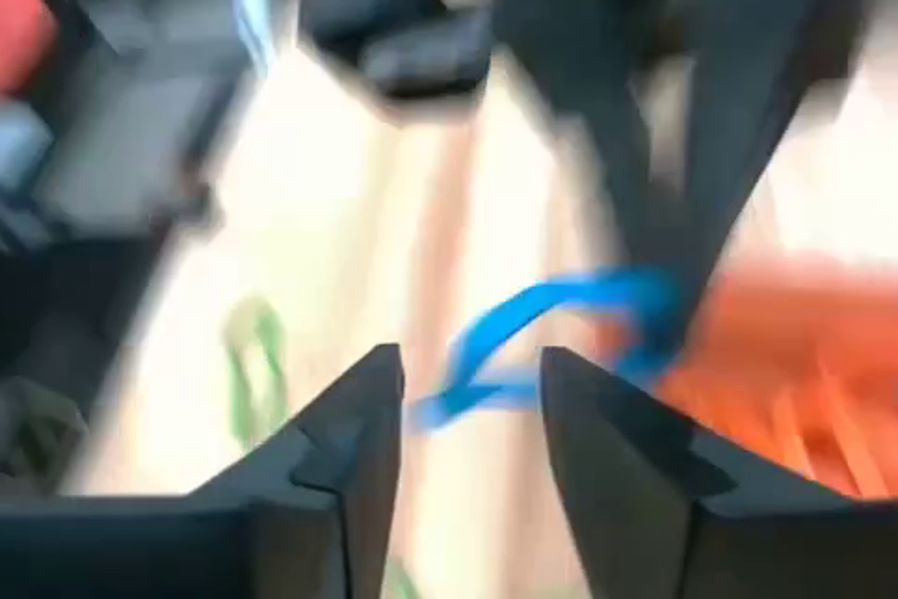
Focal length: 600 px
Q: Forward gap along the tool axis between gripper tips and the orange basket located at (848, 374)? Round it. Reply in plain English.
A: Close to 7 cm.
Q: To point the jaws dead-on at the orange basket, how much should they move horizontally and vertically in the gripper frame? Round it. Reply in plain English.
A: Approximately 13 cm to the right and 4 cm down.
